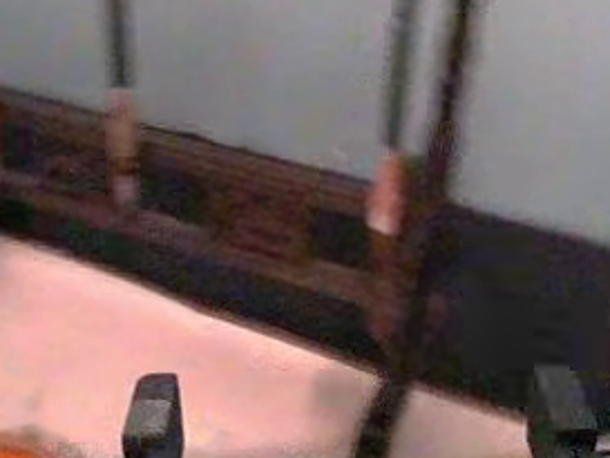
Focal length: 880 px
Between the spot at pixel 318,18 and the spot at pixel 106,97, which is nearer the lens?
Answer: The spot at pixel 318,18.
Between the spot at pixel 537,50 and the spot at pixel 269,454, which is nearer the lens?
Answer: The spot at pixel 269,454.
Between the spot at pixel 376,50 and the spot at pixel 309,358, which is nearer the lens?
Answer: The spot at pixel 309,358.
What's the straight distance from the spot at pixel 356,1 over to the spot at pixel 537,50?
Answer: 10.7 cm.
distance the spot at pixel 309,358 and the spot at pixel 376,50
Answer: 18.9 cm.
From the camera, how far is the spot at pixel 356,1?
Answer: 49.9 cm.
